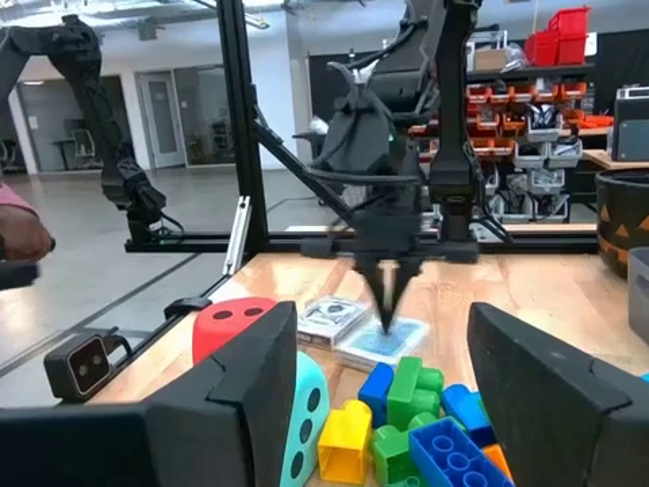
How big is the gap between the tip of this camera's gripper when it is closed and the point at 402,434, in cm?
22.1

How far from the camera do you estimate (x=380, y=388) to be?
347mm

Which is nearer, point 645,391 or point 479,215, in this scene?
point 645,391

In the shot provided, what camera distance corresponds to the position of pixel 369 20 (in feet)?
14.850

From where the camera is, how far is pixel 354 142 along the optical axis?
39.5 cm

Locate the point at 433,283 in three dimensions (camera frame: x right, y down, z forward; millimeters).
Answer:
(158, 58, 627)

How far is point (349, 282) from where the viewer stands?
0.653 metres

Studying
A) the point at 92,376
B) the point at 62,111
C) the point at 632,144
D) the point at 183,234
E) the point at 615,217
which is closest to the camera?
the point at 92,376

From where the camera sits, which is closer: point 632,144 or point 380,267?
point 380,267

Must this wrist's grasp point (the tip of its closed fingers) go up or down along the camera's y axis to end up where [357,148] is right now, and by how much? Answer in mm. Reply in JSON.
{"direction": "up", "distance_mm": 104}

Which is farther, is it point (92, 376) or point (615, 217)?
point (615, 217)

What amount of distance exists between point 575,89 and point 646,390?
7.338 feet

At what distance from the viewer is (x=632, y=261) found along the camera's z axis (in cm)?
42.9

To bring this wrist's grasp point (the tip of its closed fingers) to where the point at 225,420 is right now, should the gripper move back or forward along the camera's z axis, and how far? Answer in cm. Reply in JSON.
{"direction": "back", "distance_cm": 5.1}

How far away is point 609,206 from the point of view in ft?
1.854

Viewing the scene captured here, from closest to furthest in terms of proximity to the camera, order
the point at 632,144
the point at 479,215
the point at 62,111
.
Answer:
the point at 479,215 < the point at 632,144 < the point at 62,111

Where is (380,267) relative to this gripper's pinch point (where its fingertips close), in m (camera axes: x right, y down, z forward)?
(0.044, 0.006, 0.349)

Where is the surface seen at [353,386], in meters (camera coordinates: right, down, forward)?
(0.027, 0.132, 0.405)

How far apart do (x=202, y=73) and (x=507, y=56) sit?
3800 mm

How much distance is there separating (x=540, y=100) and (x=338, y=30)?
3.228 meters

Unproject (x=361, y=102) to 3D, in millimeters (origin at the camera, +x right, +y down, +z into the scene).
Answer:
(34, -128, 399)

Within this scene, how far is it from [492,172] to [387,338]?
1.931 metres

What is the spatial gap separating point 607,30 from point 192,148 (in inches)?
165.60

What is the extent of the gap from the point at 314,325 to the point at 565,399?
43.4 centimetres

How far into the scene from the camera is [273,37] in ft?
15.862

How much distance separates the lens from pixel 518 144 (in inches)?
80.81

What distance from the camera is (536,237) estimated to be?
737mm
